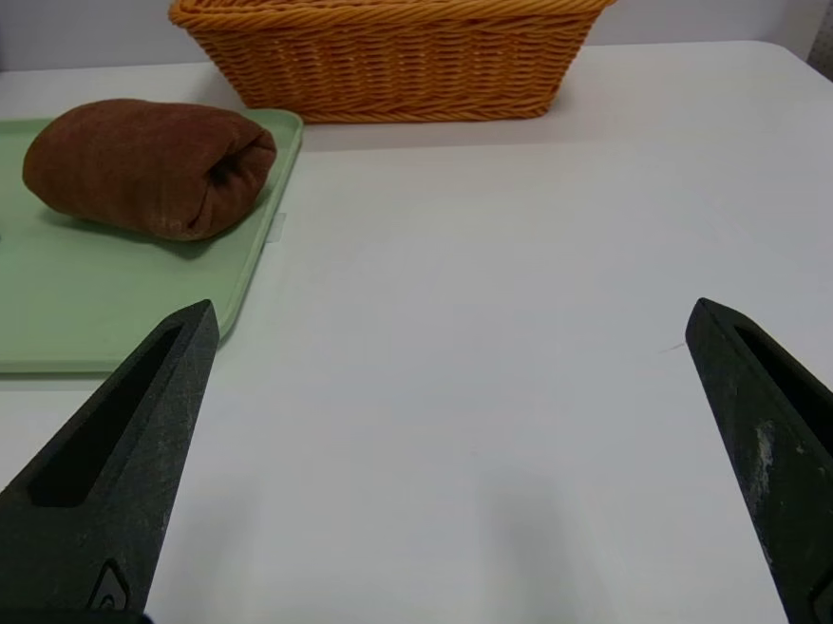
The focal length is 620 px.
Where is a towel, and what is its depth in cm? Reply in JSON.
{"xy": [150, 168], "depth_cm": 30.6}
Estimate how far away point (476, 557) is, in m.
0.200
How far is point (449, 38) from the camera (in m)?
0.390
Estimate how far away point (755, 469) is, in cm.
9.3
